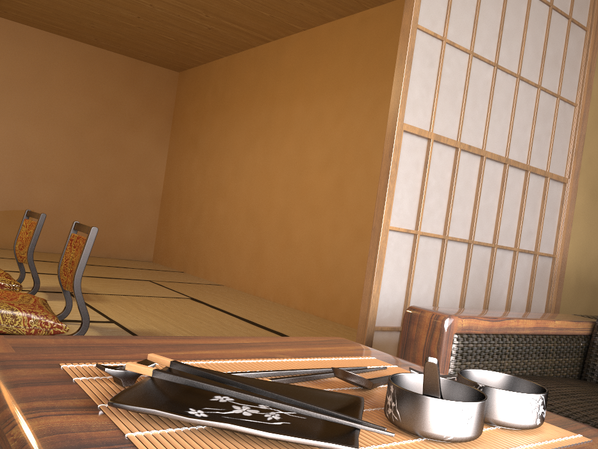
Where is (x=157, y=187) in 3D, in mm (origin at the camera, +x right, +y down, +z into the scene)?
(-1842, -478, 7424)

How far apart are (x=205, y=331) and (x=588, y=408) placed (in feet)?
8.38

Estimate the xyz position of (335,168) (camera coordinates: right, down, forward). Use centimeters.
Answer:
(30, -46, 467)

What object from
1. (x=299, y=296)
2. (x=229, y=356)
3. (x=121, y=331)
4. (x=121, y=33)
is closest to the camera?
(x=229, y=356)

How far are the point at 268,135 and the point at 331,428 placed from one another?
5.23 m

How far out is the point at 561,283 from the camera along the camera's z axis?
7.18 ft

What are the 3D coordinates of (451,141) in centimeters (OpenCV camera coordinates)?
(47, -26, 177)

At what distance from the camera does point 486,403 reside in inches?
18.3

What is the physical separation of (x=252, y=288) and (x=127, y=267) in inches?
65.6

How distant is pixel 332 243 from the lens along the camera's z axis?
180 inches

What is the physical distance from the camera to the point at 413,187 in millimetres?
3235

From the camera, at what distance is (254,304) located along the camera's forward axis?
4793 mm

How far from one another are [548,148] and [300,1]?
7.37ft

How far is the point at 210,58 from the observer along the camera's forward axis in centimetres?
661

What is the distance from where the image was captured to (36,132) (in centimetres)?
653

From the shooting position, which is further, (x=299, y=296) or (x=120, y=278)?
(x=120, y=278)

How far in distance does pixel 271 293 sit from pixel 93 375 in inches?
185

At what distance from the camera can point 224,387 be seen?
1.48 ft

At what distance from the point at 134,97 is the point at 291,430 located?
726 centimetres

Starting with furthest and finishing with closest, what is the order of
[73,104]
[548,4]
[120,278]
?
[73,104] → [120,278] → [548,4]

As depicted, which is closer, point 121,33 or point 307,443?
point 307,443

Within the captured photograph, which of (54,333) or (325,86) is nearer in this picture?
(54,333)

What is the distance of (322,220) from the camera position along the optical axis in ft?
15.5
